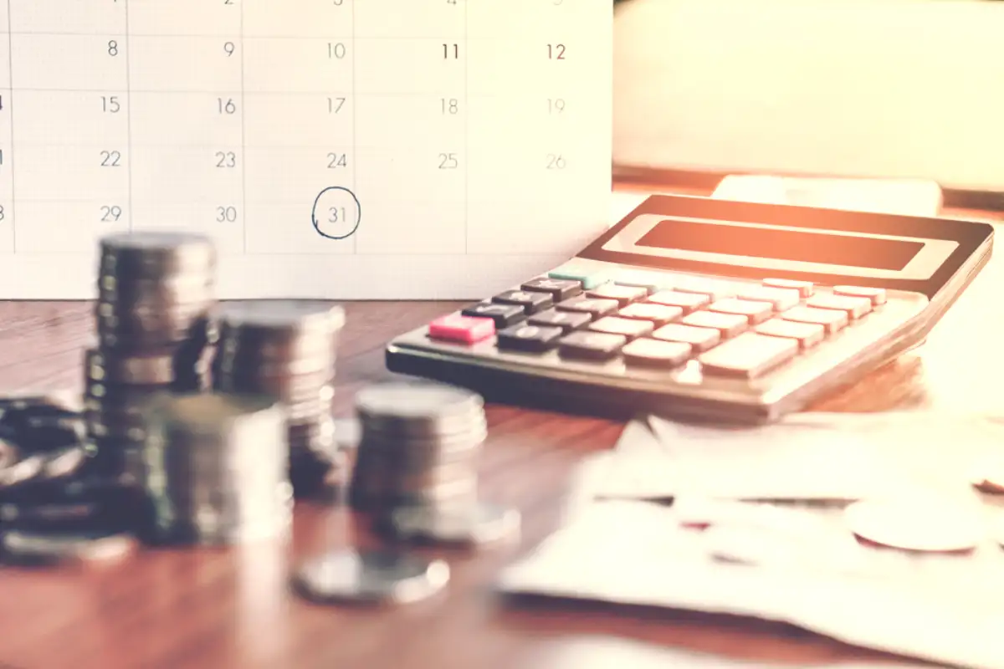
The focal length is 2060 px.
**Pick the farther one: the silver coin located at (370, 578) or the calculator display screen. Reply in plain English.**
Between the calculator display screen and the silver coin located at (370, 578), the one that lies farther from the camera is the calculator display screen.

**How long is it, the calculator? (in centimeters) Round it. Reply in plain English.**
The actual length of the calculator is close to 15 centimeters.

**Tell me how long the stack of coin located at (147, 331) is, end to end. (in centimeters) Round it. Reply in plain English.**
Lengthwise, the stack of coin located at (147, 331) comes in at around 5 centimeters.

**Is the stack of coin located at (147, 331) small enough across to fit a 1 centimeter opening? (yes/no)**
No.

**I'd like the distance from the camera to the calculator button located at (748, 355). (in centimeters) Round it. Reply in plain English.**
The distance between the lens and the calculator button located at (748, 355) is 49 centimeters.

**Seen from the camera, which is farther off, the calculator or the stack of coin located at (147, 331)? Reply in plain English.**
Of the calculator and the stack of coin located at (147, 331), the one farther from the camera is the calculator.

